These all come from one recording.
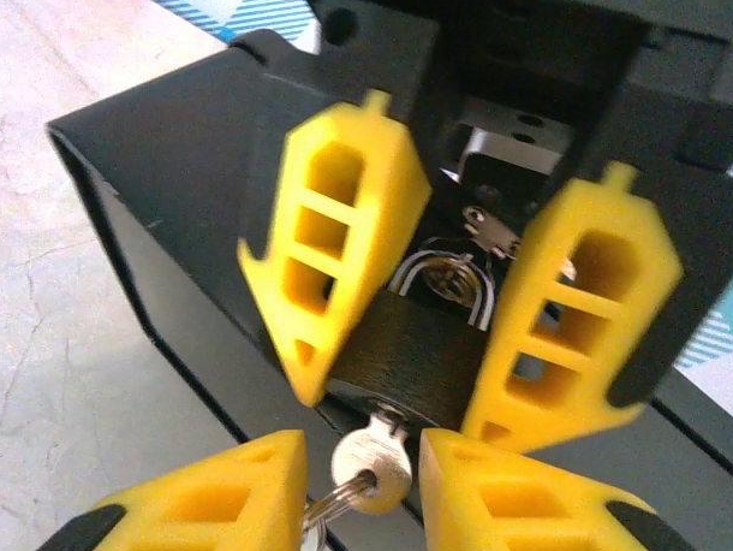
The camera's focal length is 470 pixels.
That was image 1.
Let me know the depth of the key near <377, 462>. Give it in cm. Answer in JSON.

{"value_cm": 9.5}

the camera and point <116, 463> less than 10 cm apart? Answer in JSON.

{"value": false}

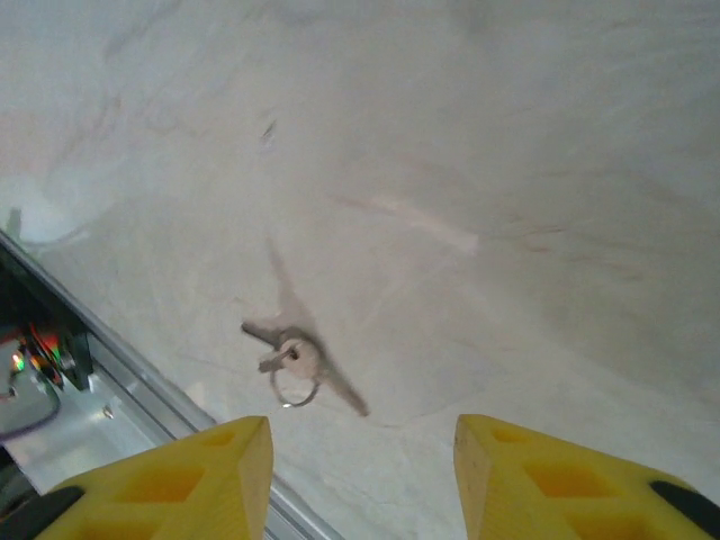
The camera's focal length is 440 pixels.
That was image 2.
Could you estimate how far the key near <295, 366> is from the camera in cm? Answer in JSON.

{"value_cm": 17.6}

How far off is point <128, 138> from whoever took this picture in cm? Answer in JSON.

{"value_cm": 19.1}

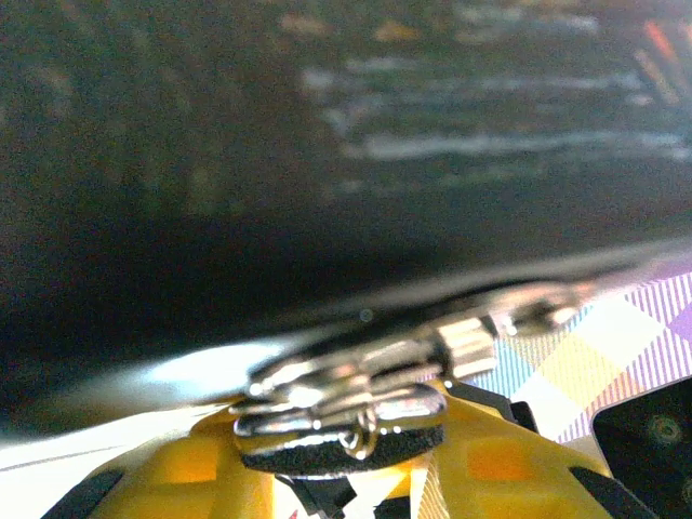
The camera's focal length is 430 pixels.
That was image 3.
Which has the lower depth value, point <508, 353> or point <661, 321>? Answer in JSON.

{"value": "point <661, 321>"}

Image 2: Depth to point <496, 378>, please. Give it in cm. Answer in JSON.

{"value_cm": 12.2}

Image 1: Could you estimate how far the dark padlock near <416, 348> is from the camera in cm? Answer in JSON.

{"value_cm": 9.6}

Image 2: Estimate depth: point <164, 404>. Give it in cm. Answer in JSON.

{"value_cm": 27.3}

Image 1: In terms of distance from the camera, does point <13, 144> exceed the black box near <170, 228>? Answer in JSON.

{"value": true}

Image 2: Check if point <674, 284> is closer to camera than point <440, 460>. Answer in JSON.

{"value": true}

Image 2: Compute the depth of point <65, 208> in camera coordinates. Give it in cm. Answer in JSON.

{"value_cm": 25.8}

